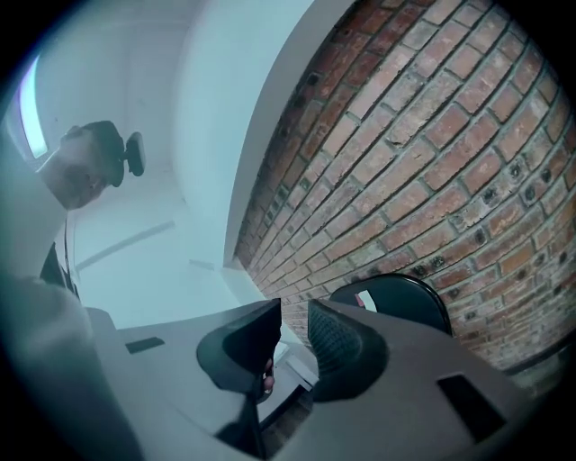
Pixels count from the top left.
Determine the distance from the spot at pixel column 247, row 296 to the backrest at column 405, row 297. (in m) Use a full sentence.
Measured in 3D, the distance from the spot at pixel column 247, row 296 to the backrest at column 405, row 297 is 1.067 meters.
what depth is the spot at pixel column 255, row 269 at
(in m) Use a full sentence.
Looking through the camera, the spot at pixel column 255, row 269 is about 0.965 meters away.
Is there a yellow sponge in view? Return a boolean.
false
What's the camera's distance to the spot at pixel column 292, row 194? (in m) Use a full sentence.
Judging by eye, the spot at pixel column 292, row 194 is 0.466 meters from the camera.
